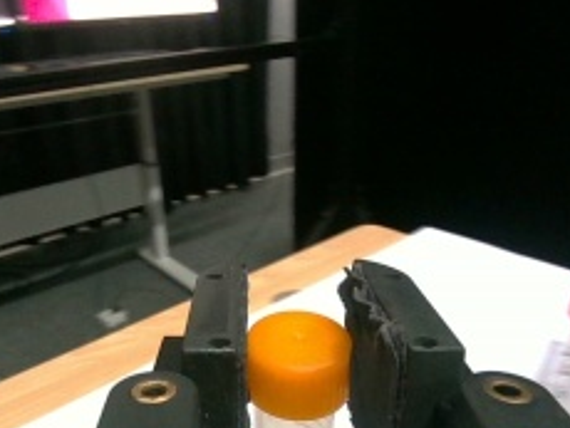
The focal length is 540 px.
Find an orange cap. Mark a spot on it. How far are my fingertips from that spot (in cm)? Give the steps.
Where the fingertips would meet: pixel (293, 326), depth ≈ 11.4 cm
Orange cap: pixel (296, 342), depth ≈ 9.0 cm
Ahead = object depth - fingertip depth = 9.0 - 11.4 = -2.4 cm
Right of the fingertips ≈ -0.2 cm
Down from the fingertips ≈ 0.1 cm
Total distance = √(ahead² + right² + down²) = √((-2.4)² + (-0.2)² + 0.1²) = 2.4 cm
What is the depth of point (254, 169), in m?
2.77
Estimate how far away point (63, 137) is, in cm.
197.9
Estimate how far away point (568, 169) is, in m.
0.99
